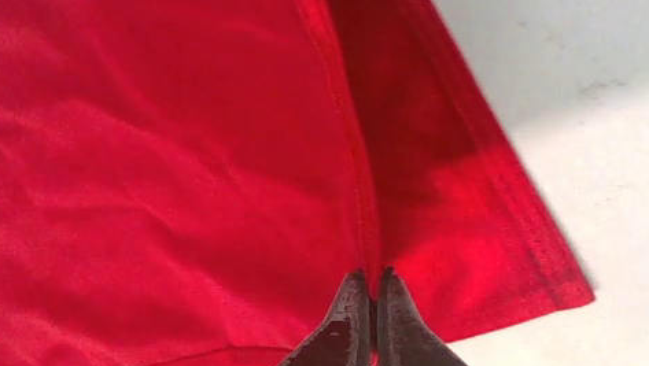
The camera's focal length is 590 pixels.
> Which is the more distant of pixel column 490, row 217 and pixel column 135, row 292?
pixel column 135, row 292
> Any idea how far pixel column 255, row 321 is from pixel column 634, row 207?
about 13.3 cm
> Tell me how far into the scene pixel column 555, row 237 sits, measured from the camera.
about 15.7 cm
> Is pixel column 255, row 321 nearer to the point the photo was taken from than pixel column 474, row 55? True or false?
false
